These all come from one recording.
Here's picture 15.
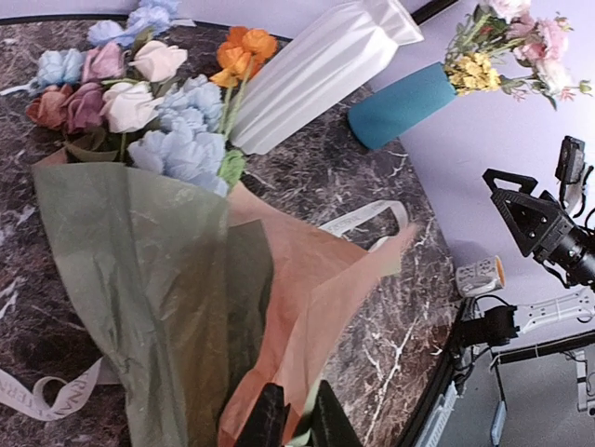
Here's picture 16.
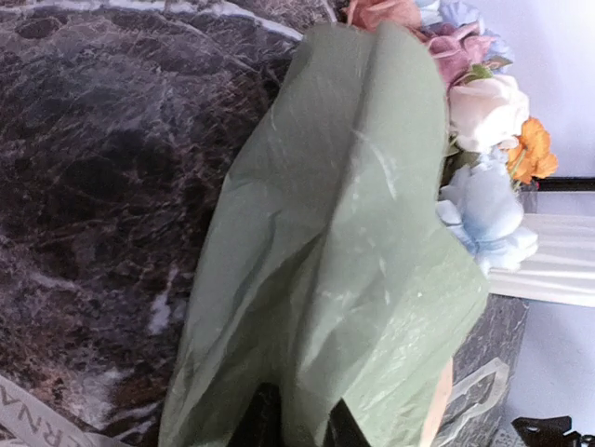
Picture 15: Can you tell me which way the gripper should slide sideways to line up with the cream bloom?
left

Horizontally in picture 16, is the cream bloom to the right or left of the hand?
right

